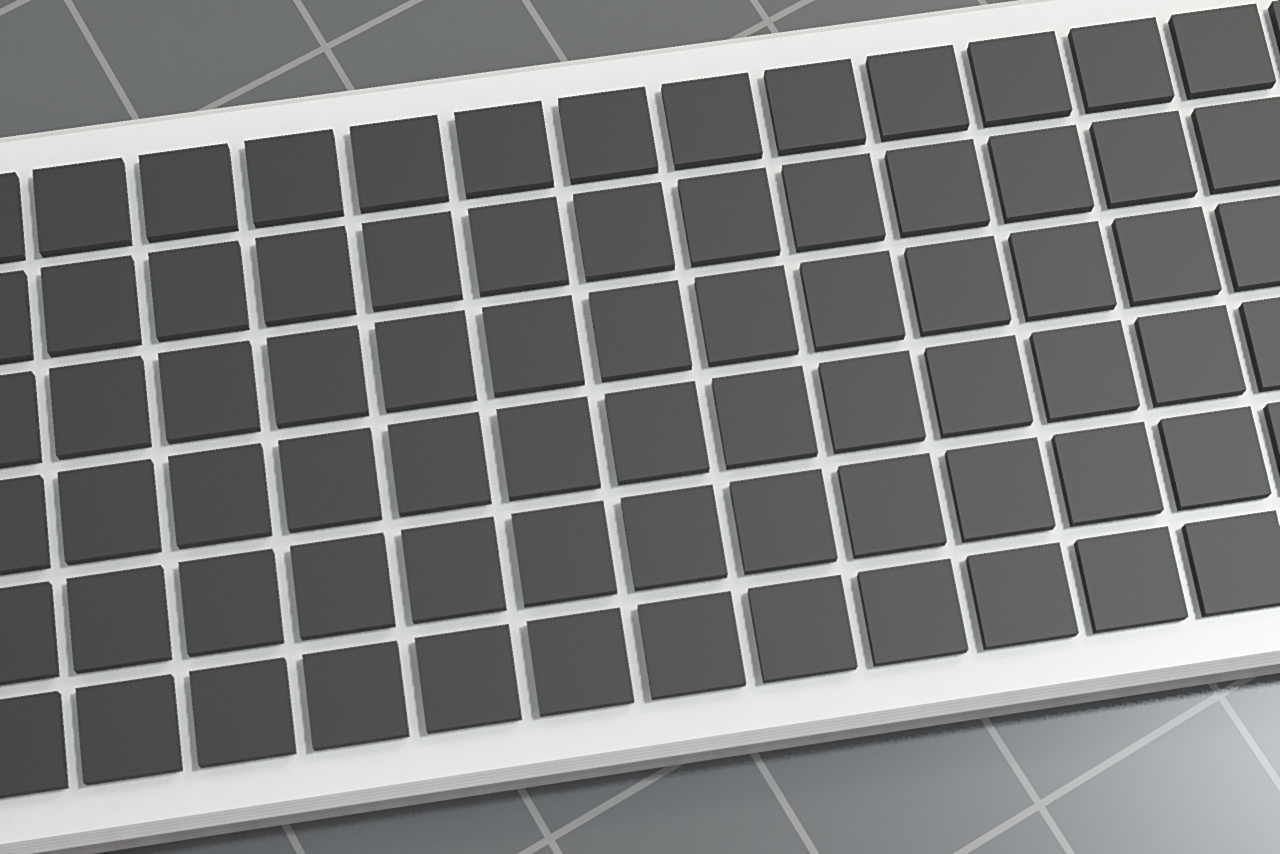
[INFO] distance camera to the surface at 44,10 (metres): 0.443
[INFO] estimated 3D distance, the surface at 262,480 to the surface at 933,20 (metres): 0.149
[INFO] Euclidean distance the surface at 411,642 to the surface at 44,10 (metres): 0.147
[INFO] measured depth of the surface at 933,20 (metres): 0.429
